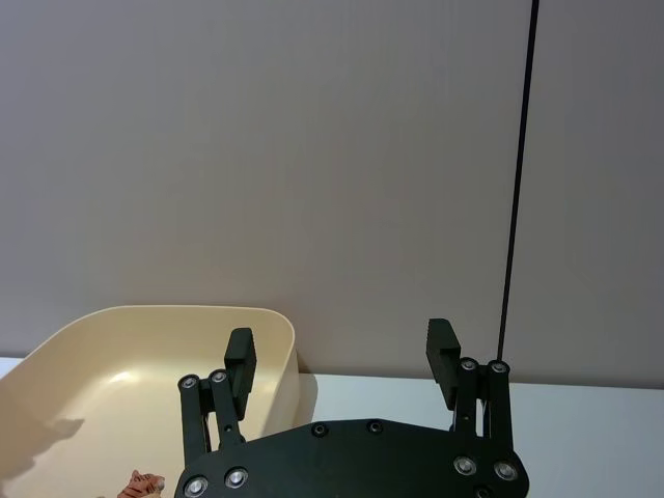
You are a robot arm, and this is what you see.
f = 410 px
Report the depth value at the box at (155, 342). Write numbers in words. forty-three centimetres
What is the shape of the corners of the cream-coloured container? The corners of the container are rounded.
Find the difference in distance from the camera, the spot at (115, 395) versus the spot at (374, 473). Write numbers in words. thirty-two centimetres
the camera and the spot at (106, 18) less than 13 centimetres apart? no
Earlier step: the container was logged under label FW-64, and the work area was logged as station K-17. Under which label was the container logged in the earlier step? The container was logged under label FW-64.
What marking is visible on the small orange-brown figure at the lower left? Dark stripes
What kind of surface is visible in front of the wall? A flat, white surface is visible in front of the wall.
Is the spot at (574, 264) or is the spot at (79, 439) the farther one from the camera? the spot at (79, 439)
